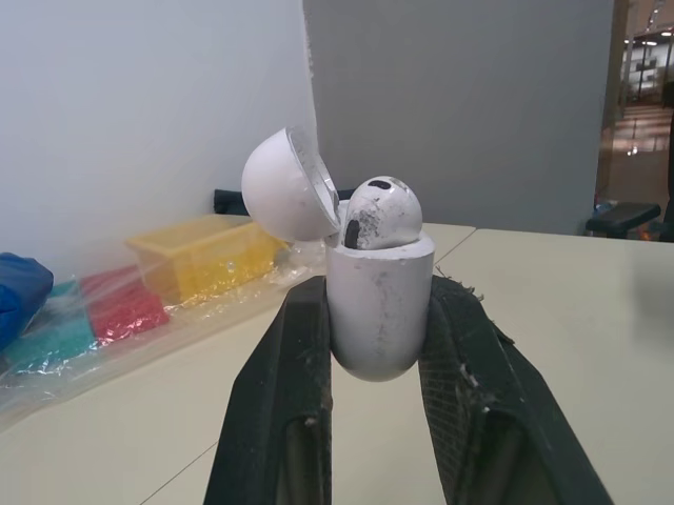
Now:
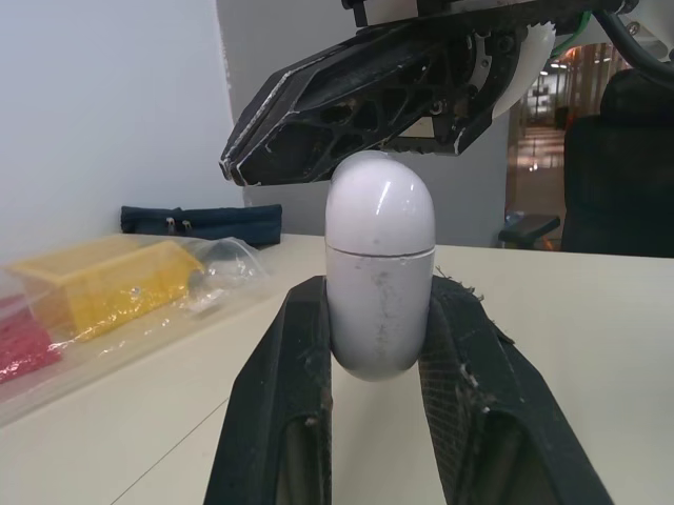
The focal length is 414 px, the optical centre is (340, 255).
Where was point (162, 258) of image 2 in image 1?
[254, 236]
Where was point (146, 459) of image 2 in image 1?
hidden
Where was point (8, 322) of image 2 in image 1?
[131, 286]
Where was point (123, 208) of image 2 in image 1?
[216, 191]
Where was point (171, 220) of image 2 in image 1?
hidden
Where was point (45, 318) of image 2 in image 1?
[159, 284]
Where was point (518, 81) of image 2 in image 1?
moved
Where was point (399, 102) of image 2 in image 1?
moved
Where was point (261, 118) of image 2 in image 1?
moved
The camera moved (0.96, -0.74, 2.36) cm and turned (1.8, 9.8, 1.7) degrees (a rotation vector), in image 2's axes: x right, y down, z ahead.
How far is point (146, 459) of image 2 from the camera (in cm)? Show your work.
Same point in image 1: hidden, so can't triangulate
Estimated depth ≈ 27.3 cm
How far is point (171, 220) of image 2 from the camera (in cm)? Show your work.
Same point in image 1: hidden, so can't triangulate
Estimated depth ≈ 66.6 cm
